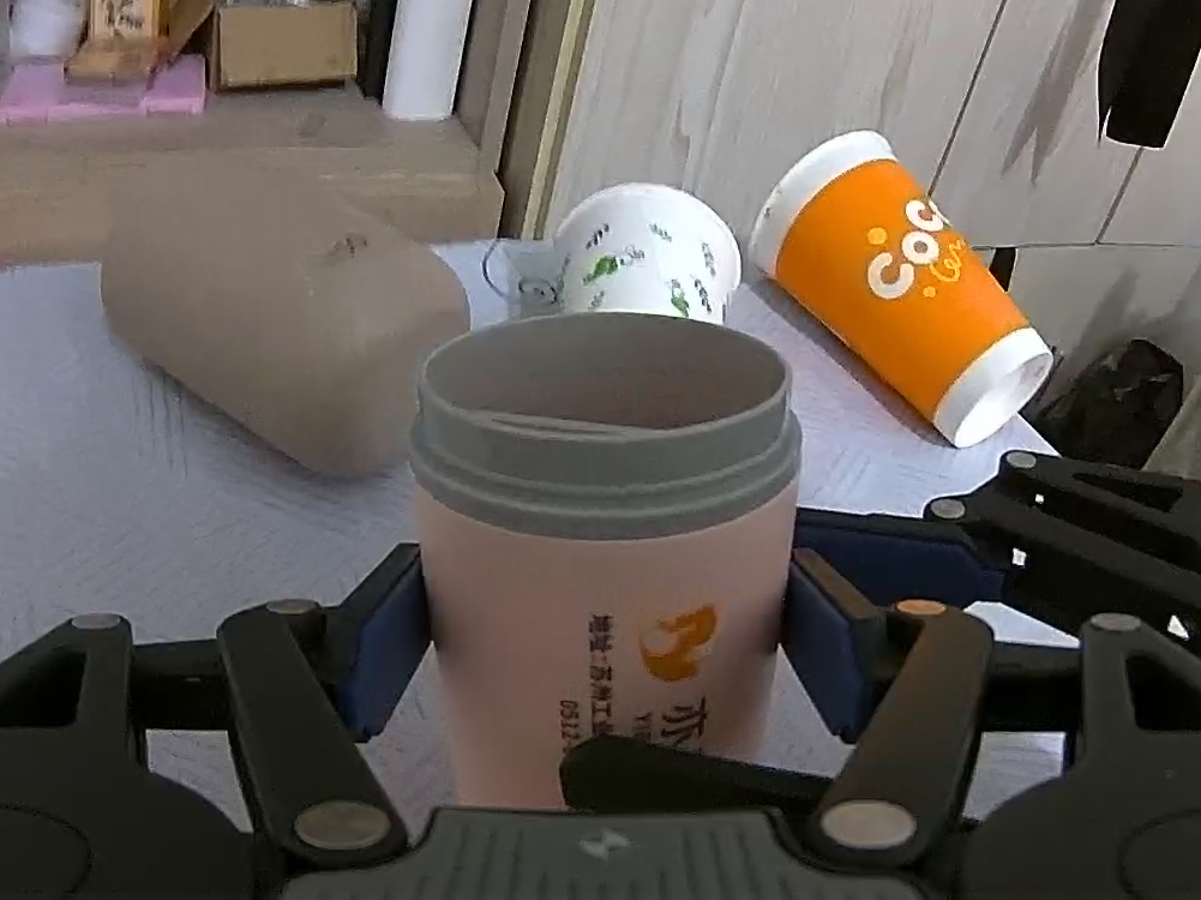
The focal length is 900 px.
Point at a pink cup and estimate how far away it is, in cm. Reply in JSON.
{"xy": [604, 468], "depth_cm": 10.7}
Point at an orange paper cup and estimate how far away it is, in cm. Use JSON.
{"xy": [851, 235], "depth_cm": 37.7}
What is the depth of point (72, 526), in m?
0.226
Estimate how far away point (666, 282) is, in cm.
30.5
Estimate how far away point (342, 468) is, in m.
0.258
